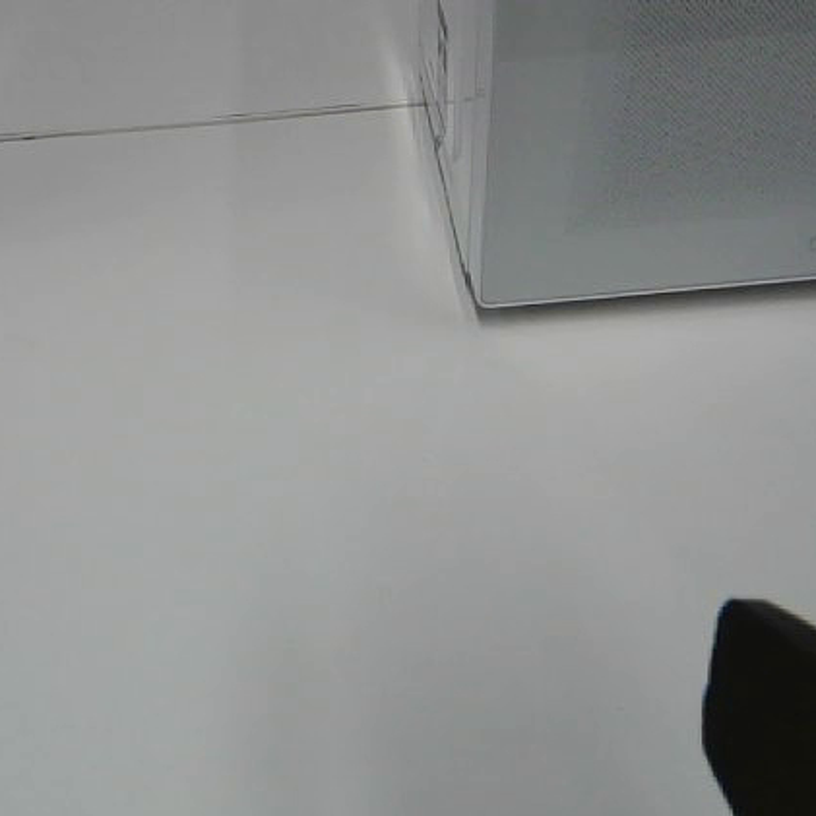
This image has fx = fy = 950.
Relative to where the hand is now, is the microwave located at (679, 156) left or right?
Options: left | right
right

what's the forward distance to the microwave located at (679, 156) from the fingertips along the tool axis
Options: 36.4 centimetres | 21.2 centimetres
36.4 centimetres

